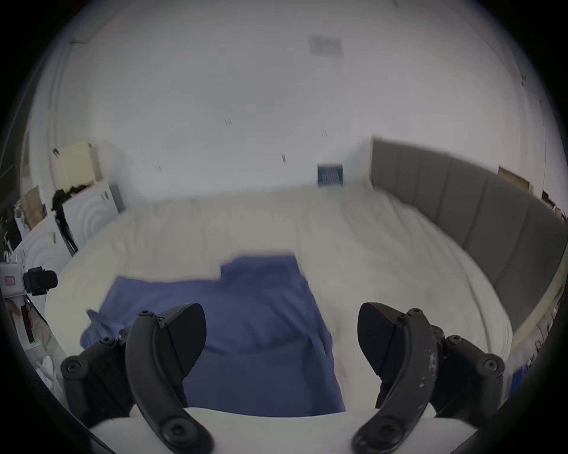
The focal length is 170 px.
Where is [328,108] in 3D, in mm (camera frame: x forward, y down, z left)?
(870, -757, -281)

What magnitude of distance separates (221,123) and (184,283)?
3.236ft

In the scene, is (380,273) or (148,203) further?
(148,203)

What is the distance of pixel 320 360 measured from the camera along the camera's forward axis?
221 mm

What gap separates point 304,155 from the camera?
1028 mm

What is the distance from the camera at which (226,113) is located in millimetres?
875

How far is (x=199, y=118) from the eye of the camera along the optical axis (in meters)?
0.88

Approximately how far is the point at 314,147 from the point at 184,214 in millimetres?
887

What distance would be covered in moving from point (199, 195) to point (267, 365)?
3.831ft

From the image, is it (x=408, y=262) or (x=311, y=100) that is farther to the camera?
(x=311, y=100)

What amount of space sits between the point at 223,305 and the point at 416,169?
834 millimetres

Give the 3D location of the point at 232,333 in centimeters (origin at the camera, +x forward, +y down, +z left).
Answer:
(28.5, 21.3, 10.4)

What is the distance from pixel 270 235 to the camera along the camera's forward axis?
1.869 ft

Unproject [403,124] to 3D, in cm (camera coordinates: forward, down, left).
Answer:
(87.0, -75.2, -86.6)

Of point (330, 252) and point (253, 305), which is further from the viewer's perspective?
point (330, 252)

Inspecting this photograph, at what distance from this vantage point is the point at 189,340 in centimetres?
6.8

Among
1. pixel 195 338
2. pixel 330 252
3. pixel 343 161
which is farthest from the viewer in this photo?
pixel 343 161

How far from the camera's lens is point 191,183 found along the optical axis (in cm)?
110.0

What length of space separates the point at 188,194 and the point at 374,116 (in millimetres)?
1464

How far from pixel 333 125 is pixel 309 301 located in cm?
103.8

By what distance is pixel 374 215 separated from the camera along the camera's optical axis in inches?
24.07

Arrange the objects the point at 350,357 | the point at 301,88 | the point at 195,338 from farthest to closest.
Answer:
1. the point at 301,88
2. the point at 350,357
3. the point at 195,338

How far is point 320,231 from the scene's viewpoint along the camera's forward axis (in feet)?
1.85
